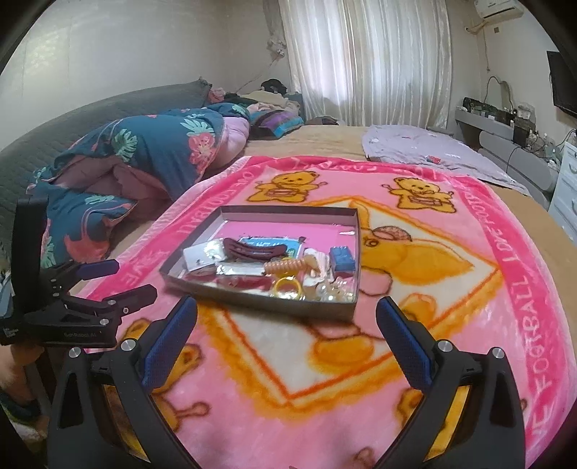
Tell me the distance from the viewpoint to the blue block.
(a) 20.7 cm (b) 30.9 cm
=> b
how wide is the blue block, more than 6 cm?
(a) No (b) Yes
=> a
